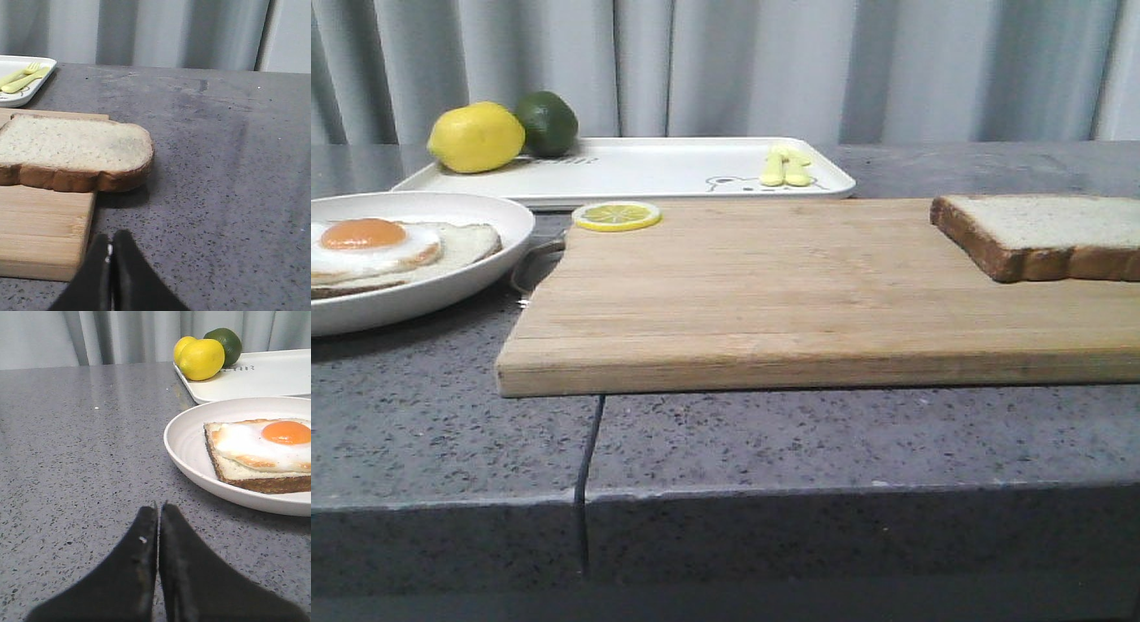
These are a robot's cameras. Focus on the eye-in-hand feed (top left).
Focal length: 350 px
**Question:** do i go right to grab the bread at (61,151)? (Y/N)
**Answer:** N

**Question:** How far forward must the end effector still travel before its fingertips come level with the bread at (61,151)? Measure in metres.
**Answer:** Approximately 0.171 m.

